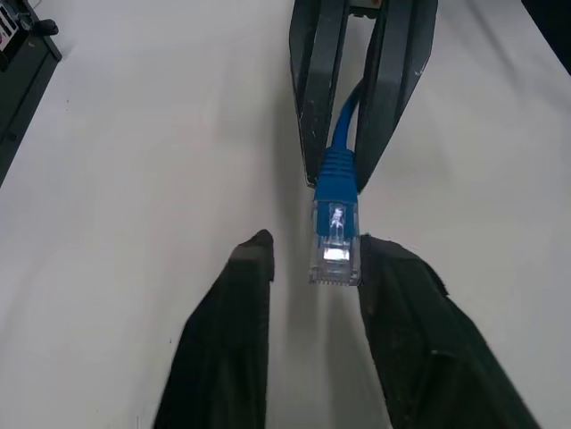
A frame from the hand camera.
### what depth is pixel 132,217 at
6.4 in

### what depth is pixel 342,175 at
3.7 in

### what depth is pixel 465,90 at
7.8 in

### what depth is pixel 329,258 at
3.7 in

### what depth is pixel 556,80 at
7.7 in

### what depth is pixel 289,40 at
4.0 in

